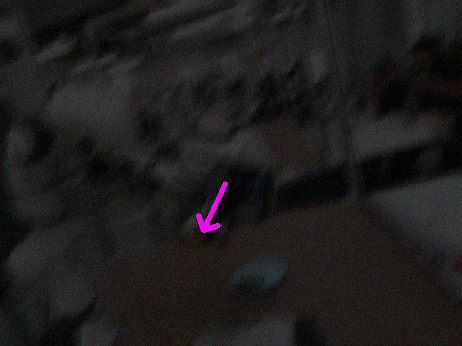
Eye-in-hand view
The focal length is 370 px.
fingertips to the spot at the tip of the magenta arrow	428 millimeters.
